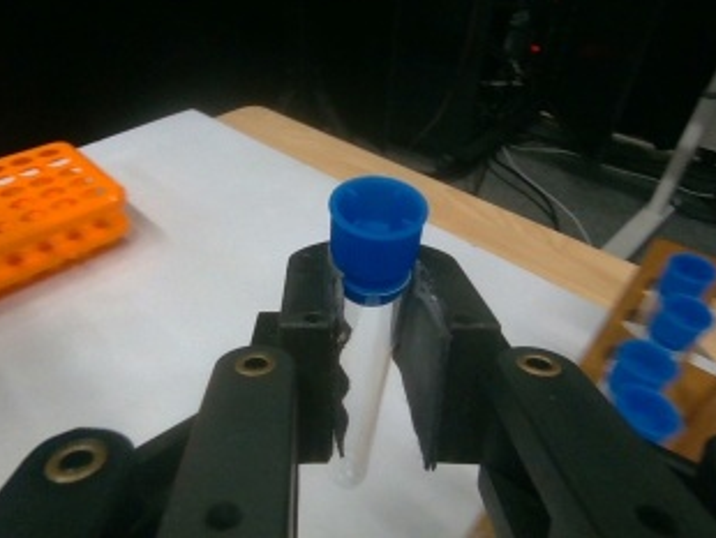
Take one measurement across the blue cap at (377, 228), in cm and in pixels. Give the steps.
Physical size ≈ 2.1 cm
Edge pixels: (377, 176), (377, 303)
Apparent size = 303 - 176 = 127 px
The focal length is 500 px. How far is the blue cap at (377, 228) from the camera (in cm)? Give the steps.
Distance from the camera = focal length * physical size / apparent size = 500 * 2.1 / 127 = 8.3 cm
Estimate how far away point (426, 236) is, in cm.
41.6
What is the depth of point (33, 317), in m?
0.34
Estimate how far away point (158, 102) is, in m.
1.29
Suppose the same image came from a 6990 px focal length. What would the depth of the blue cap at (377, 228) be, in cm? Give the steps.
Distance from the camera = focal length * physical size / apparent size = 6990 * 2.1 / 127 = 115.6 cm
